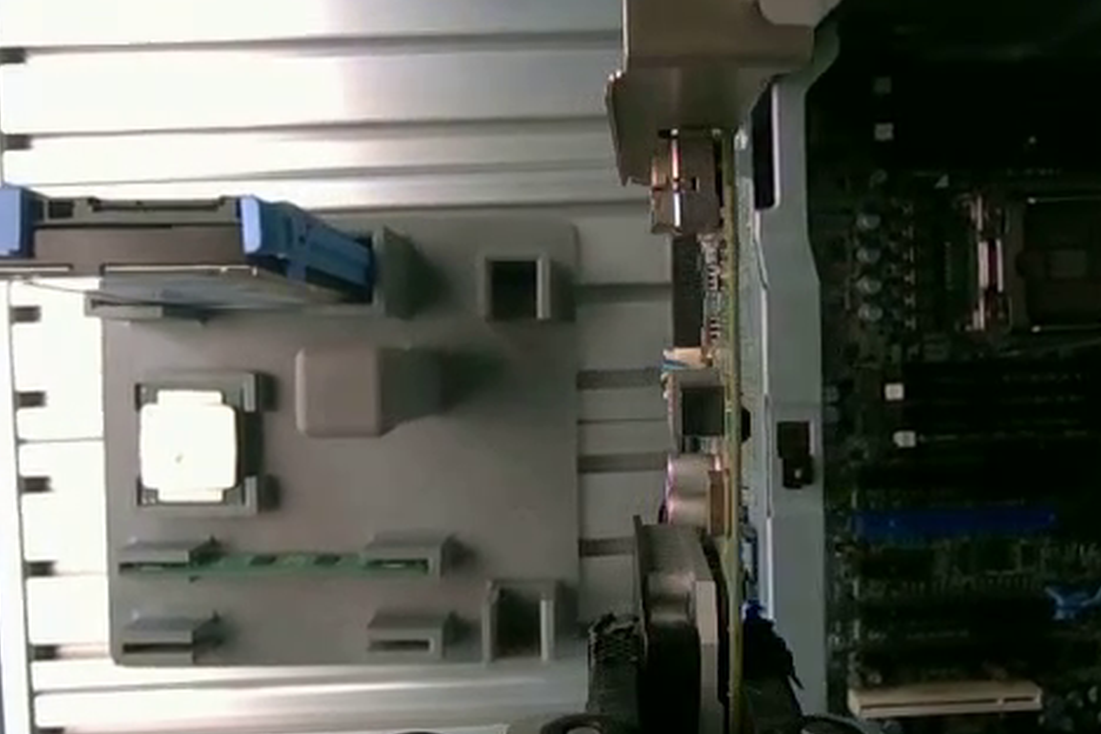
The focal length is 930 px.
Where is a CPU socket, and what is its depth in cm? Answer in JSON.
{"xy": [1064, 245], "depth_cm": 42.0}
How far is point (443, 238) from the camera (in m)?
0.432
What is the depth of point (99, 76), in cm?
42.9
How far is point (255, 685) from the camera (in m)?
0.437
